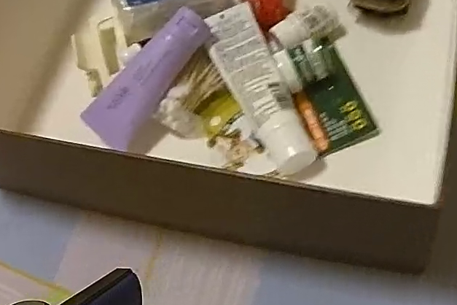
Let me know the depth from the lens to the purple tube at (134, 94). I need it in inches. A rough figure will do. 14
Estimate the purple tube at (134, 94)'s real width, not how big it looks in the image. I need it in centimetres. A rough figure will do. 3
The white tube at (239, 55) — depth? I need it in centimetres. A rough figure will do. 37
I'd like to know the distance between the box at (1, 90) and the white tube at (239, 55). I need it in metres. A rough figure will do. 0.19
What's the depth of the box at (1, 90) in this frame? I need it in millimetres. 373
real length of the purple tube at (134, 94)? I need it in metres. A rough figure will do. 0.11
